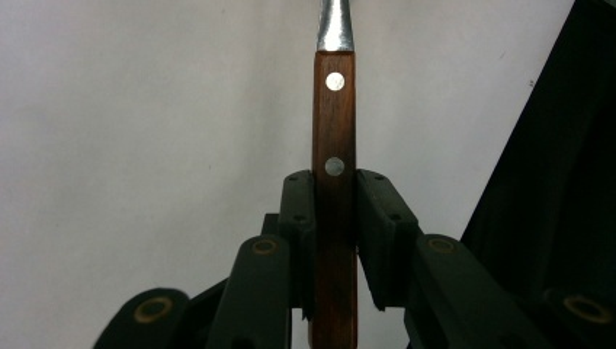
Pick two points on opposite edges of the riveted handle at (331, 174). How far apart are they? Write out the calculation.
Physical size ≈ 1.1 cm
Edge pixels: (313, 174), (353, 174)
Size in the image = 353 − 313 = 40 px
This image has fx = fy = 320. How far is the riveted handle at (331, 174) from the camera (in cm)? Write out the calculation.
Distance from the camera = focal length × physical size / size in the image = 320 × 1.1 / 40 = 8.8 cm
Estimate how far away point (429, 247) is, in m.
0.067
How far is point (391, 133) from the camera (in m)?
0.145
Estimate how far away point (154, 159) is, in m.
0.129
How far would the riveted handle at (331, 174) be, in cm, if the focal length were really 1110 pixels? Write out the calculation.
Distance from the camera = focal length × physical size / size in the image = 1110 × 1.1 / 40 = 30.5 cm
